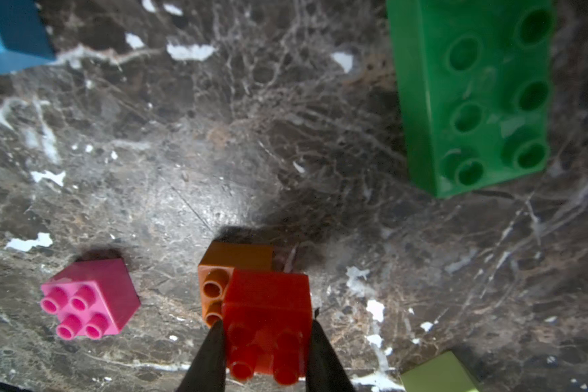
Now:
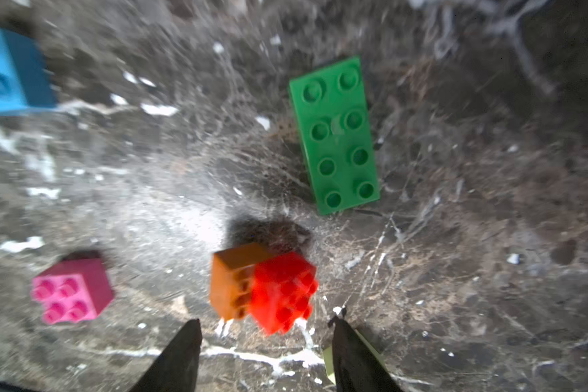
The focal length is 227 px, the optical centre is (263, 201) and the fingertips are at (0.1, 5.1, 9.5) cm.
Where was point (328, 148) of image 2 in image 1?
[475, 84]
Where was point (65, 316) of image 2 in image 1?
[82, 331]
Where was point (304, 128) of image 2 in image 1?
[433, 52]
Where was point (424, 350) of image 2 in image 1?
[544, 381]
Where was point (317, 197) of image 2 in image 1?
[440, 169]
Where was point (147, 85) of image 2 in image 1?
[172, 14]
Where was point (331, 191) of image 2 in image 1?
[469, 159]
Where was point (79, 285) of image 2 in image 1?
[96, 294]
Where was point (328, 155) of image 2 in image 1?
[473, 96]
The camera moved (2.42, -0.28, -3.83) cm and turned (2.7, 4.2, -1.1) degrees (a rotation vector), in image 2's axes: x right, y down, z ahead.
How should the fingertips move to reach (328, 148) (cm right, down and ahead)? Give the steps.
Same point in image 1: (475, 84)
Lens distortion: small
Corrected for the turn = (475, 84) rotated by (-2.7, -4.2, 1.1) degrees = (444, 107)
Parallax in x = 444 - 328 = 116 px
Pixels from centre = 444 - 263 = 181 px
Depth = (focal length * move right - pixels from centre * move ahead) / parallax = (227 * 2.42 - 181 * (-3.83)) / 116 = (549.34 - (-693.23)) / 116 = 1242.57 / 116 = 10.7 cm
Right of the camera ~ 3.1 cm
Down from the camera ~ -2.3 cm
Offset = (right, down, depth) - fingertips = (3.1, -2.3, 10.7) - (0.1, 5.1, 9.5) = (3.0, -7.4, 1.2) cm
Between the fingers? no
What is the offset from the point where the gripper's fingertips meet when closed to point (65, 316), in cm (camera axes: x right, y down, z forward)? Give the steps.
Same point in image 1: (82, 331)
Lens distortion: small
Corrected for the turn = (82, 331) rotated by (-2.7, -4.2, 1.1) degrees = (44, 351)
Parallax in y = 351 - 316 = 35 px
Pixels from centre = 351 - 201 = 150 px
Depth = (focal length * move down - pixels from centre * move ahead) / parallax = (227 * (-0.28) - 150 * (-3.83)) / 35 = (-63.56 - (-574.5)) / 35 = 510.94 / 35 = 14.6 cm
Right of the camera ~ -12.9 cm
Down from the camera ~ 6.9 cm
Offset = (right, down, depth) - fingertips = (-12.9, 6.9, 14.6) - (0.1, 5.1, 9.5) = (-13.0, 1.8, 5.1) cm
Between the fingers? no
